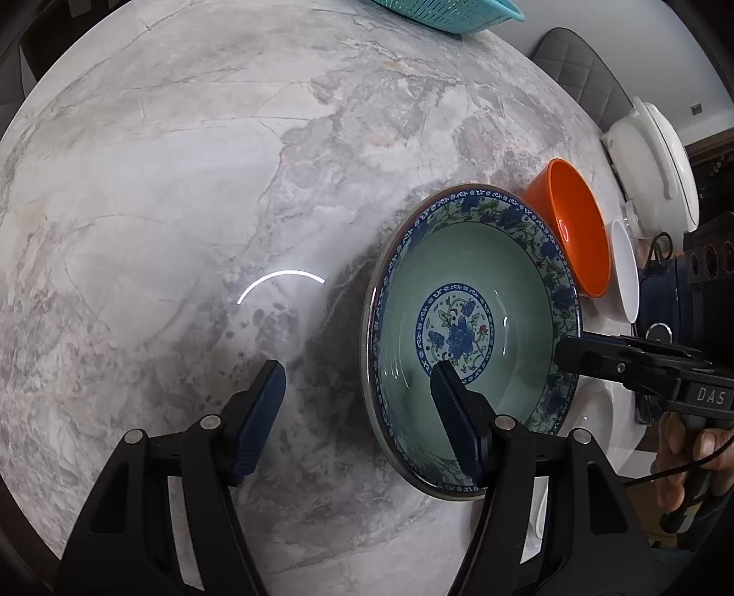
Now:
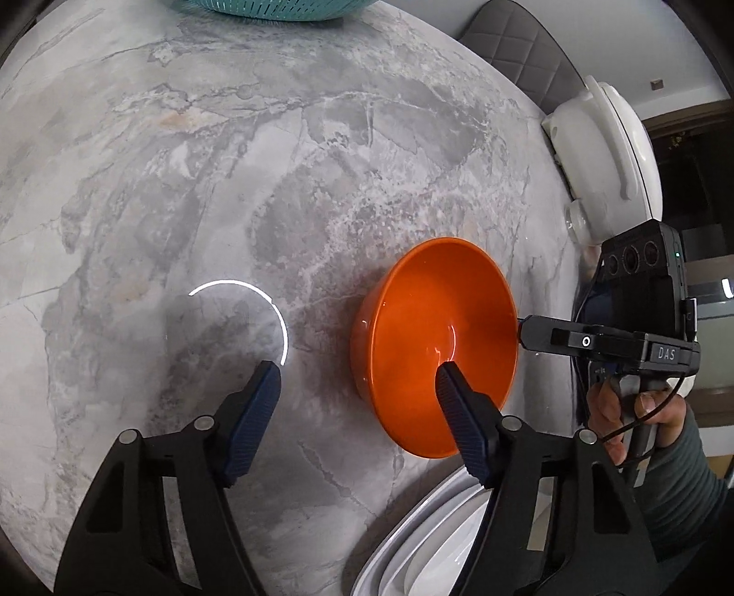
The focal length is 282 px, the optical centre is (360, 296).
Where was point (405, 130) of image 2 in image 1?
[520, 117]
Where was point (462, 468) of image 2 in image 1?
hidden
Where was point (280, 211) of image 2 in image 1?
[468, 135]
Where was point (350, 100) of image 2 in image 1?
[487, 89]
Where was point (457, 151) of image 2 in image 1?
[550, 139]
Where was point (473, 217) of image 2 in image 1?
hidden
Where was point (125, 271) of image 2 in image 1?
[373, 128]
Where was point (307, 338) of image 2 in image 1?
hidden
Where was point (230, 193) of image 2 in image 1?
[439, 115]
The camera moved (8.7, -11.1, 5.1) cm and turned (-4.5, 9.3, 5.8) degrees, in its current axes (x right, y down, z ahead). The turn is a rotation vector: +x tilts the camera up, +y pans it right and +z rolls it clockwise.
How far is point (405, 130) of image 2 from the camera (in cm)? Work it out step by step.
Same point in image 1: (520, 117)
Lens distortion: too large to triangulate
Depth ≈ 19.5 cm
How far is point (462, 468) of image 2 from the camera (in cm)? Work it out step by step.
Same point in image 1: hidden, so can't triangulate
Depth ≈ 16.8 cm
